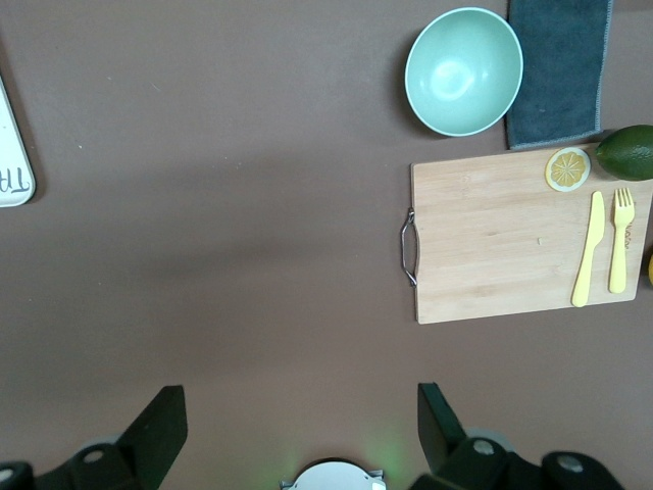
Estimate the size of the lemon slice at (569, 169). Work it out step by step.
Physical span ≈ 5.9 cm
Endpoints: (545, 169), (589, 169)
Apparent span = 589 − 545 = 44 px
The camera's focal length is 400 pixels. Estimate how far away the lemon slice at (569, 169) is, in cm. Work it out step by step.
Depth = focal length × physical span ÷ apparent span = 400 × 5.9 ÷ 44 = 53.6 cm
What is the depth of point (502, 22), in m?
0.42
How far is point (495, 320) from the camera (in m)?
0.60
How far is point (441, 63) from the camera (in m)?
0.47
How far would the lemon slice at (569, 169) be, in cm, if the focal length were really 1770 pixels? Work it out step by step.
Depth = focal length × physical span ÷ apparent span = 1770 × 5.9 ÷ 44 = 237.3 cm
